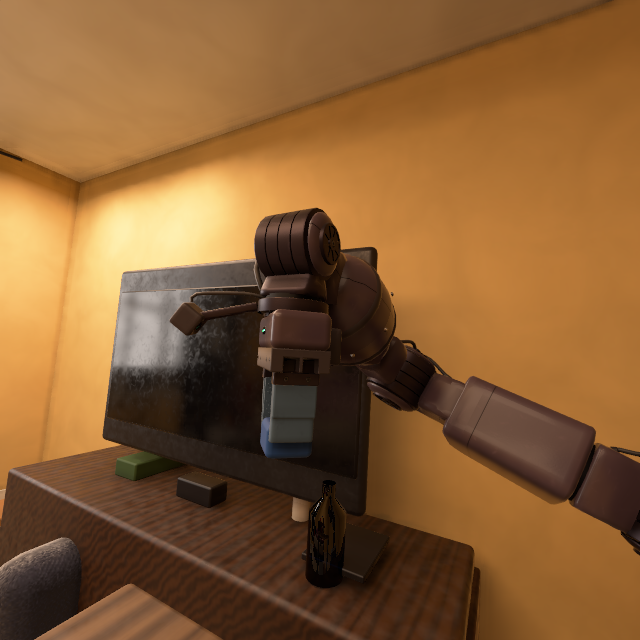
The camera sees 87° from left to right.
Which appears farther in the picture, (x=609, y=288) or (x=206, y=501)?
(x=206, y=501)

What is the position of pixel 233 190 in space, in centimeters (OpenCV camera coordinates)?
(-53.0, -79.3, 204.5)

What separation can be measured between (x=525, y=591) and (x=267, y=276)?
1.490 m

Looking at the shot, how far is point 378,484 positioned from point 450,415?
108.6cm

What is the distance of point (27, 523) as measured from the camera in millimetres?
1457

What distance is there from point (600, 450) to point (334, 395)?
787 millimetres

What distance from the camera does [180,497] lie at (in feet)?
4.574

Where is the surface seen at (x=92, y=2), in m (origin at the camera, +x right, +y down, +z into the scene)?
(-0.927, -1.293, 1.361)

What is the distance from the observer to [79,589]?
1234 mm

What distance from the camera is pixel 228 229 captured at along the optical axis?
202.7 centimetres

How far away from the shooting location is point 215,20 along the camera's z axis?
1404mm

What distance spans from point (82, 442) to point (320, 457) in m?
2.261

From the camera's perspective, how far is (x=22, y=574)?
1.125 metres

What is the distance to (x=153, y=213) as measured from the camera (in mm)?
2396

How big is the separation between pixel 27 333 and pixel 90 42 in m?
2.146

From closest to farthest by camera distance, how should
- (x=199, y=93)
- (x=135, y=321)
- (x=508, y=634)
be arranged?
1. (x=508, y=634)
2. (x=135, y=321)
3. (x=199, y=93)

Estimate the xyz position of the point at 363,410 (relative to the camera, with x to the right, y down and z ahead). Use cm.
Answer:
(14.3, 29.7, 109.5)

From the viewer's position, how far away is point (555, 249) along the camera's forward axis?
1.230 meters

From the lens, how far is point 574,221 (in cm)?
121.2

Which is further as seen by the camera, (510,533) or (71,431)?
(71,431)

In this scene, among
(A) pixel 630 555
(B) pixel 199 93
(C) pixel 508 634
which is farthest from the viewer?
(B) pixel 199 93

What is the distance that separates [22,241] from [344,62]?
2694 millimetres

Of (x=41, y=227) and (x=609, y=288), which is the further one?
(x=41, y=227)
